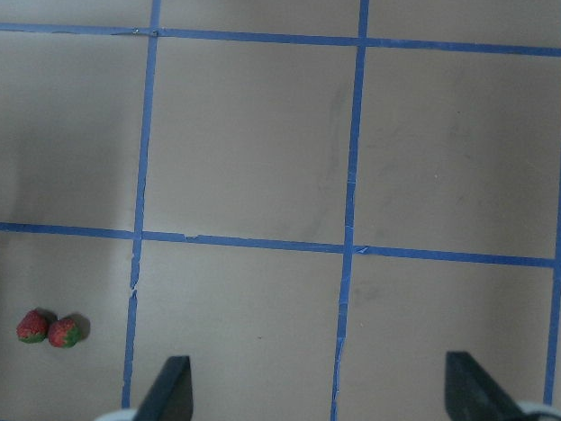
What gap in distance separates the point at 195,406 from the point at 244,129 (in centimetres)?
32.6

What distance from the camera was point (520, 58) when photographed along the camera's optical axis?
469 mm

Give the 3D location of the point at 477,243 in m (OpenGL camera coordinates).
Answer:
(0.222, -0.037, -0.470)

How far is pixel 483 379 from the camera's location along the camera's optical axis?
123mm

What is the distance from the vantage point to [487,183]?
47.0 cm

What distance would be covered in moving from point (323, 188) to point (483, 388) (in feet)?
1.210

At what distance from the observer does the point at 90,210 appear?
0.491 metres

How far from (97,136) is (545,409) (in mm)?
598

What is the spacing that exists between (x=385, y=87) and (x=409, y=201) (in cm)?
13.3

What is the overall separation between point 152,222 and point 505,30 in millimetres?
459

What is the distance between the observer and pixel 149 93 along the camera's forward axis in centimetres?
48.9

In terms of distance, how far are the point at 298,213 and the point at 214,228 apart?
3.87 inches

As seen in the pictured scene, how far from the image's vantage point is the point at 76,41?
494 mm

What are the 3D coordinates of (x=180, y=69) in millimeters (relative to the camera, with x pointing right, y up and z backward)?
(-116, 164, -488)

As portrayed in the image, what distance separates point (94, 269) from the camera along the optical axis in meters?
0.491

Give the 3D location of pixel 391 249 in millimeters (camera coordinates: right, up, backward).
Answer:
(126, -45, -474)

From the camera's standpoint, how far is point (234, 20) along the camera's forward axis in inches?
19.12

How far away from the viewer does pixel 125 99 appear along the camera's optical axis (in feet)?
1.609
